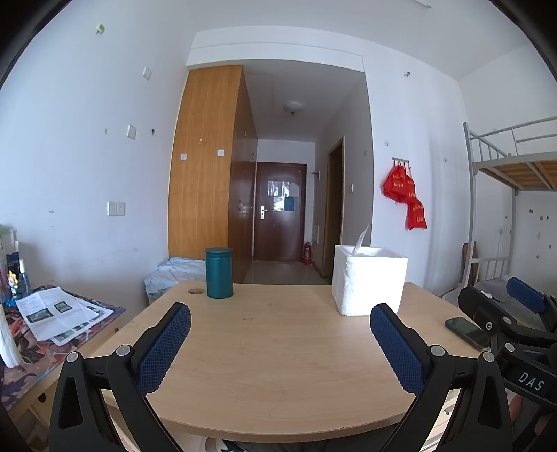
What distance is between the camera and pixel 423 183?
173.1cm

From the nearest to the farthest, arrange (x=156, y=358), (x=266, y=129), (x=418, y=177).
(x=156, y=358) < (x=418, y=177) < (x=266, y=129)

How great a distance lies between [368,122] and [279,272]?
2.669 m

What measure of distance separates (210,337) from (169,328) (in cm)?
36.4

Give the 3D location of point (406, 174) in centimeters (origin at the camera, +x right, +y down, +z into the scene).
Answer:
(114.8, -61.5, 164.1)

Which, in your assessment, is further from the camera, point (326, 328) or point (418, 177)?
point (418, 177)

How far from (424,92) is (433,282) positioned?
7.204 feet

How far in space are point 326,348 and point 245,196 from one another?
274.2 centimetres

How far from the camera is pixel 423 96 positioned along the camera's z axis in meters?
1.598

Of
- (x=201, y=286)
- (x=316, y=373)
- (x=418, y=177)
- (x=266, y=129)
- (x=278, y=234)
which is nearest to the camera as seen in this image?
(x=316, y=373)

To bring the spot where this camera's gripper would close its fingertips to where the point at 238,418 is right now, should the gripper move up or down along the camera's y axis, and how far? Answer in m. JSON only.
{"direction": "down", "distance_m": 0.190}

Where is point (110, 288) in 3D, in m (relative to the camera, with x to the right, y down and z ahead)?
(-1.030, 0.283, 0.978)

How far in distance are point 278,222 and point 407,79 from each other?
3.442 m

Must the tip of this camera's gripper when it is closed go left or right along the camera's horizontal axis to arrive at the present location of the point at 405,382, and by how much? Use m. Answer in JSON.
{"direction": "right", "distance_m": 0.053}

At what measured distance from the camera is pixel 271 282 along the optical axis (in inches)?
119.69

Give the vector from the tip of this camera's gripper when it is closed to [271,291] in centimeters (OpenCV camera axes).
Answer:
(-2.9, 12.7, 56.1)

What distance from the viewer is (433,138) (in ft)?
5.476

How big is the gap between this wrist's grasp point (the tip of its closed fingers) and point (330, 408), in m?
0.224

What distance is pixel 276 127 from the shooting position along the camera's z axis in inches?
136.43

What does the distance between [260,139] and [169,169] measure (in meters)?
2.881

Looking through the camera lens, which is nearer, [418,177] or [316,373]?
[316,373]

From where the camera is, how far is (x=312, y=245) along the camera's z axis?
164.14 inches

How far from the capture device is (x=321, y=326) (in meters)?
0.466

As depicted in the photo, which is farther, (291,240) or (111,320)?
(291,240)

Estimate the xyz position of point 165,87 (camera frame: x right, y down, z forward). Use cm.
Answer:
(-98.1, -133.2, 128.6)

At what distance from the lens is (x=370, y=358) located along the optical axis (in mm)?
332

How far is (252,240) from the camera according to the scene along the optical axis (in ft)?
13.856
